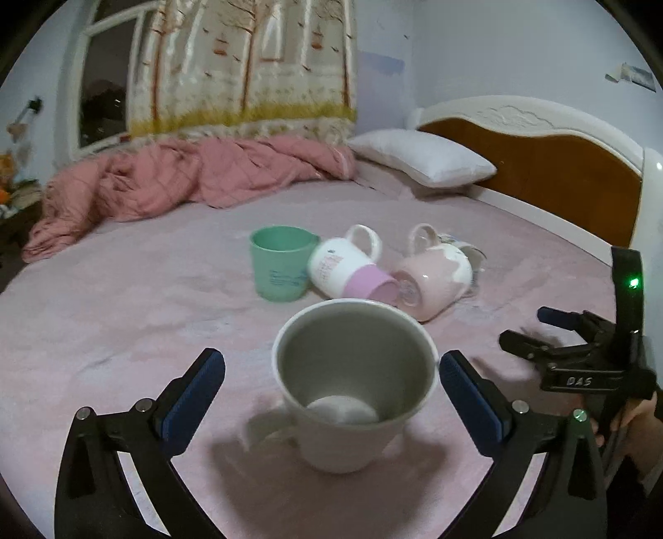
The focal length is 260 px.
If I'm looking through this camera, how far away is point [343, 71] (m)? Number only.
1.007
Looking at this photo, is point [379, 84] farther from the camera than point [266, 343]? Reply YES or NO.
YES
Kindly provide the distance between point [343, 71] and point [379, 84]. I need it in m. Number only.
0.295
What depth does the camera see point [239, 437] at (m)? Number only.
0.164
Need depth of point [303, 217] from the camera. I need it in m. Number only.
0.677
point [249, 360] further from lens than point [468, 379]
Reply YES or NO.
YES
